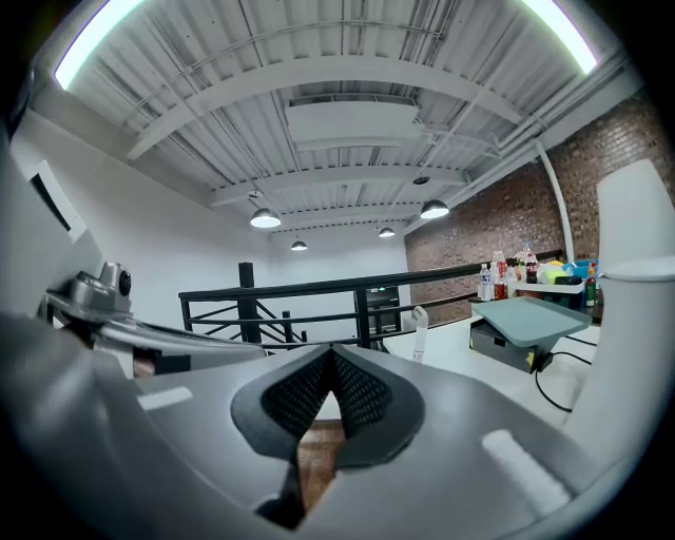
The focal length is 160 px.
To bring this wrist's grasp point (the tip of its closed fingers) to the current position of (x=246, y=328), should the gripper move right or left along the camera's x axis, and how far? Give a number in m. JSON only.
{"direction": "left", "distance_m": 1.170}

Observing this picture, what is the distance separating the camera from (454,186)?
3.198 meters

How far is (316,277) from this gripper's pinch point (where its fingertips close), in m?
5.802

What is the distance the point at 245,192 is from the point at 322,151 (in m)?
1.623

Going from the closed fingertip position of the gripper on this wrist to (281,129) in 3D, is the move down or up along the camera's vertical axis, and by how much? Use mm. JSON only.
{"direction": "up", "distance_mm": 1888}

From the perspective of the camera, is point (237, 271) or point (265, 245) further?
point (265, 245)

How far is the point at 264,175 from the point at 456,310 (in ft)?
17.249

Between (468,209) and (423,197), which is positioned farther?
(423,197)

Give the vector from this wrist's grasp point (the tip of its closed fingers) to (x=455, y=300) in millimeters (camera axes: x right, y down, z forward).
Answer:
(875, 190, 868)

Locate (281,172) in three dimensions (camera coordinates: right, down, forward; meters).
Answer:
(-1.003, -1.760, 2.634)

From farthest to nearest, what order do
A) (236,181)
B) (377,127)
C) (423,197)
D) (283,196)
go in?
(423,197) → (283,196) → (236,181) → (377,127)

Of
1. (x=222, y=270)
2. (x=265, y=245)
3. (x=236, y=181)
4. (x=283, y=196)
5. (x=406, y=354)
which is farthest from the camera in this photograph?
(x=265, y=245)

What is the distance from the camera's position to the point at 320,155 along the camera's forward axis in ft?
7.661

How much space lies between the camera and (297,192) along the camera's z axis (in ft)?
11.291

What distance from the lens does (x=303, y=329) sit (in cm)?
532.6

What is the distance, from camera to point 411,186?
3.459m

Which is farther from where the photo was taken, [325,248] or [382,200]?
[325,248]

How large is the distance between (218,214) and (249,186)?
41.86 inches

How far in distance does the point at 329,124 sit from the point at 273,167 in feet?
4.753

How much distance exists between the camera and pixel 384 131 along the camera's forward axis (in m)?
1.531

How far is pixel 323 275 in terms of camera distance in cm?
586.4

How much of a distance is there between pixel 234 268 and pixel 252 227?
59.17 inches

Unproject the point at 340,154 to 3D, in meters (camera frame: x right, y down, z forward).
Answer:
(0.090, -1.885, 2.348)

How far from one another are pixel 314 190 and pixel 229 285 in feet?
9.916

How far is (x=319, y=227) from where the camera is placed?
5976 millimetres

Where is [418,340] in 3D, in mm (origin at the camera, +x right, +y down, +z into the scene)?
(167, 148, 280)

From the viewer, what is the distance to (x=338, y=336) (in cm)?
532.4
